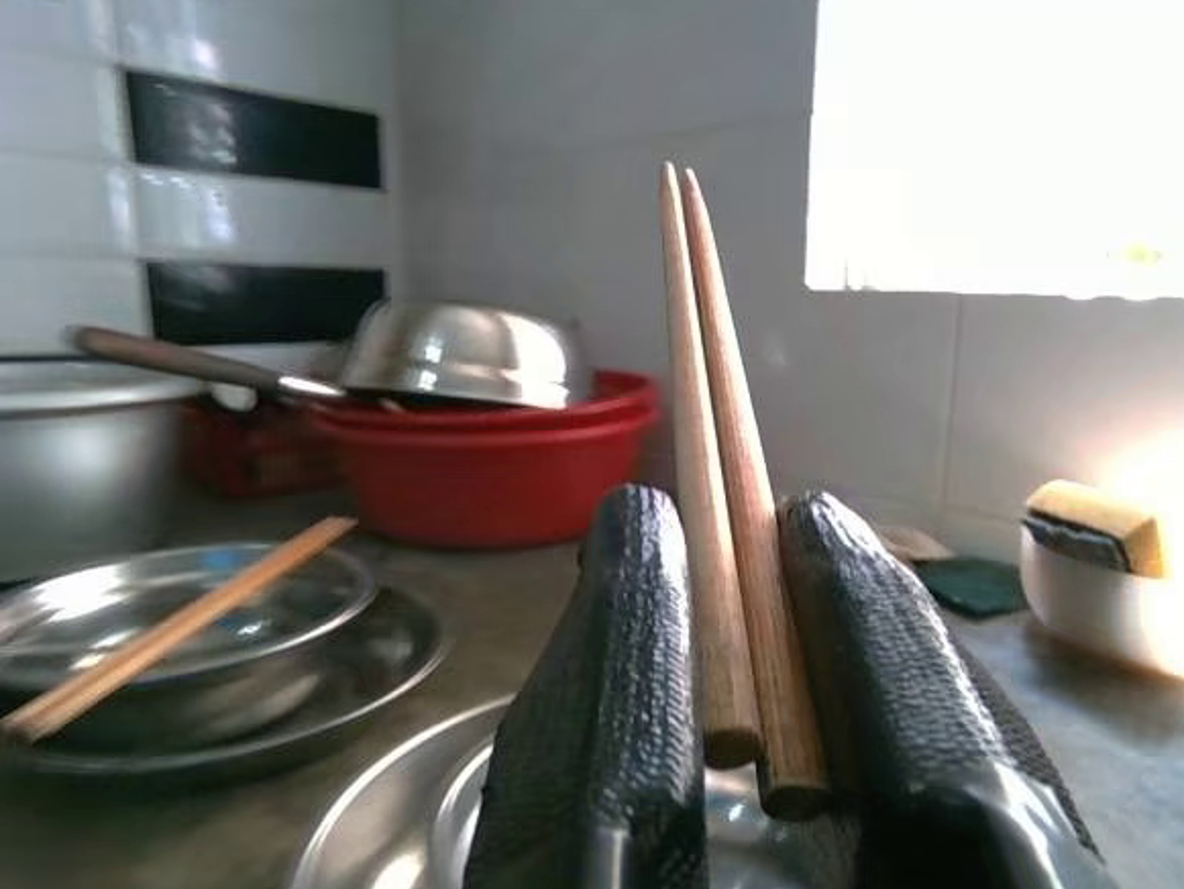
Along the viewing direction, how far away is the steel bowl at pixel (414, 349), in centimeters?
60.4 centimeters.
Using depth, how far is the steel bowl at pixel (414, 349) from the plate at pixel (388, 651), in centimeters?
29.1 centimeters.
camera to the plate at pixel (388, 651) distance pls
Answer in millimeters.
371 millimeters.
